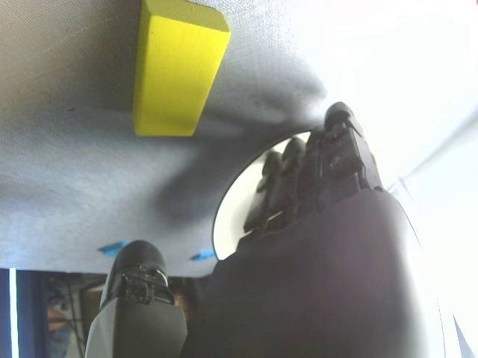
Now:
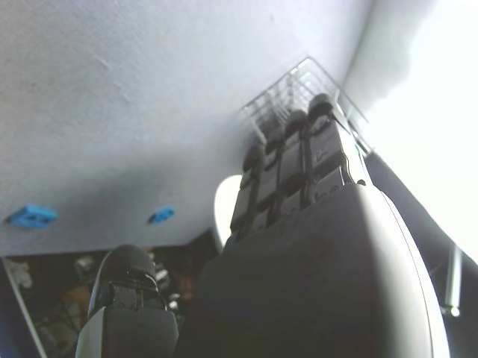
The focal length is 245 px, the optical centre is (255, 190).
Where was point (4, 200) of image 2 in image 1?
[114, 238]
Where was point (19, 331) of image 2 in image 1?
[42, 332]
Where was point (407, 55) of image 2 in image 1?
out of view
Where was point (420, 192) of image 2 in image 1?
[459, 308]
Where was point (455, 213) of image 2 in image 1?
out of view
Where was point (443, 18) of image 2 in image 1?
out of view
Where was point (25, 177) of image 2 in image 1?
[143, 225]
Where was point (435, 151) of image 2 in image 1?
out of view
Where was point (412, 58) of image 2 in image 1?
out of view
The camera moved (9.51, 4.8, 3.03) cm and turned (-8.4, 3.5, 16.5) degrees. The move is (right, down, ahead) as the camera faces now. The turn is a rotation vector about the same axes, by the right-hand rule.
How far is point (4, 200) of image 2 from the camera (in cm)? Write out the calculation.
Match in image 1: (114, 238)
Lens distortion: too large to triangulate
Depth by eye ≈ 23.9 cm
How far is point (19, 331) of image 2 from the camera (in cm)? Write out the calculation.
Match in image 1: (42, 332)
Lens distortion: too large to triangulate
Depth by eye ≈ 46.0 cm
